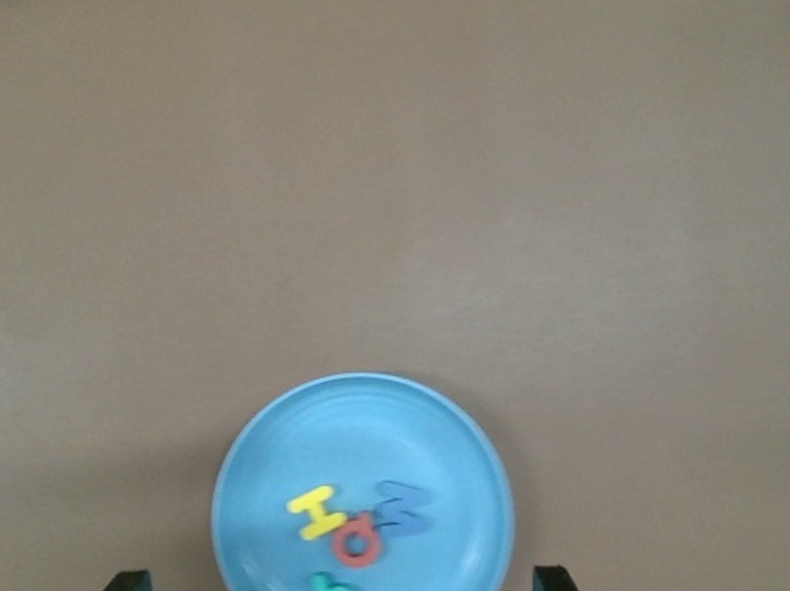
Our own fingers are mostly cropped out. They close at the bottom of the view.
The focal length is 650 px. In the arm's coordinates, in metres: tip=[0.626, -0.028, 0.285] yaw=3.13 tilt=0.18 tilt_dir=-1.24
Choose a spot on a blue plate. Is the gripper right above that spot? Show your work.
Blue plate: pixel (362, 505)
Going straight down, the gripper lands at: (392, 449)
Gap right in the picture ≈ -0.022 m
Gap up in the picture ≈ -0.038 m
Picture right, in the arm's axes = (cos(yaw), sin(yaw)) = (cos(3.13), sin(3.13)) = (-1.000, 0.012)
Picture up, in the arm's axes = (-sin(yaw), cos(yaw)) = (-0.012, -1.000)
Move = gap right × picture right + gap up × picture up = -0.022 × (-1.000, 0.012) + (-0.038) × (-0.012, -1.000) = (0.022, 0.038) m
Target = tip + move = (0.626, -0.028) + (0.022, 0.038) = (0.648, 0.010) m
Length of the move = √(0.022² + 0.038²) = 0.044 m
Lined up (within 0.02 m)? 0.044 ≥ 0.02, so no
